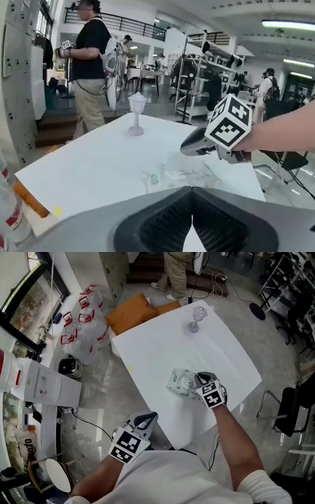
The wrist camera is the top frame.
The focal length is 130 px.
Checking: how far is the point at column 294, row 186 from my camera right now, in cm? Approximately 116.1 cm
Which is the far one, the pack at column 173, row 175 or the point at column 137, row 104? The point at column 137, row 104
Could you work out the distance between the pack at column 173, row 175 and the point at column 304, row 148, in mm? Approximately 313 mm
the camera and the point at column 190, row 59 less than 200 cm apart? No
